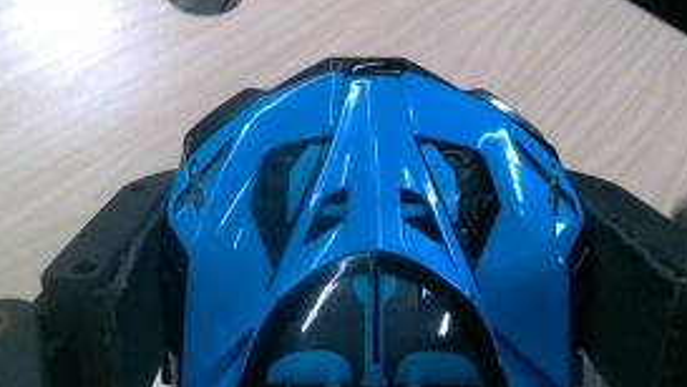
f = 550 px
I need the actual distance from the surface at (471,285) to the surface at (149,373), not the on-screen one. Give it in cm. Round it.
Approximately 5 cm.
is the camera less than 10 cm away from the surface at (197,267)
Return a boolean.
true
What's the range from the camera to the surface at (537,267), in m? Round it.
0.08 m or so.
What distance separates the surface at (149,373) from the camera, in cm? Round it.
Estimated at 8 cm.
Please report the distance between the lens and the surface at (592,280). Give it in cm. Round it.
The camera is 8 cm from the surface at (592,280).
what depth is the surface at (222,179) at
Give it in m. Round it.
Estimated at 0.08 m.
